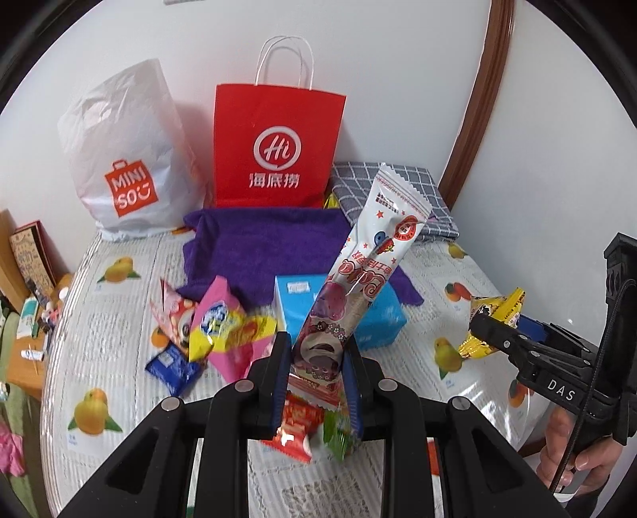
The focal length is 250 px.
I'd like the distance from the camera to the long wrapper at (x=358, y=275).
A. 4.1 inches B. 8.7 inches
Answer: A
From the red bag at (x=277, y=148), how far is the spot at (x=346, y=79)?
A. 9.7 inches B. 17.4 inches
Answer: A
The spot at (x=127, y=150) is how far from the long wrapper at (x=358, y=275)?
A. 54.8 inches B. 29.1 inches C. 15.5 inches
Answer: C
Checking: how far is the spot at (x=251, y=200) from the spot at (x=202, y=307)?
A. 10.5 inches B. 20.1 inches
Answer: A
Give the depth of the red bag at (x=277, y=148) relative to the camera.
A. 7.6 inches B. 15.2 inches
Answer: B
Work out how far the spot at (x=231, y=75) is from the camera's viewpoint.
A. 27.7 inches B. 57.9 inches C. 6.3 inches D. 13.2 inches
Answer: D
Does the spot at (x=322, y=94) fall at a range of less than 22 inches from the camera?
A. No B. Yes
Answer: B
